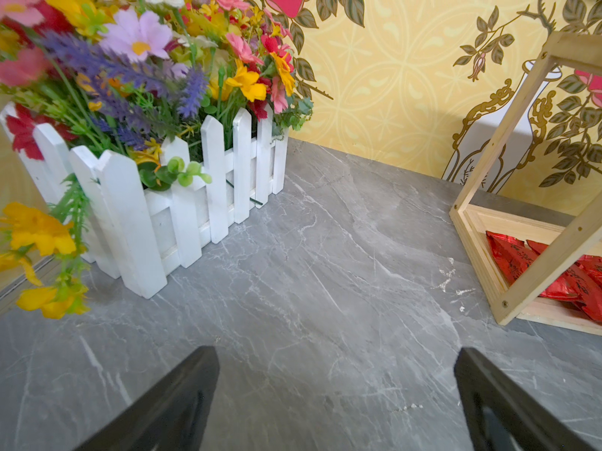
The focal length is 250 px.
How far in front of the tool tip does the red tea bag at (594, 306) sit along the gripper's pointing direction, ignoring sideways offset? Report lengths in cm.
The red tea bag at (594, 306) is 12.4 cm ahead.

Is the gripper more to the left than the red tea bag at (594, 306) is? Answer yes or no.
yes

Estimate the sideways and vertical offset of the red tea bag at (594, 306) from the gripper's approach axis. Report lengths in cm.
The in-plane displacement from the gripper axis to the red tea bag at (594, 306) amounts to 26.2 cm right and 9.8 cm down.

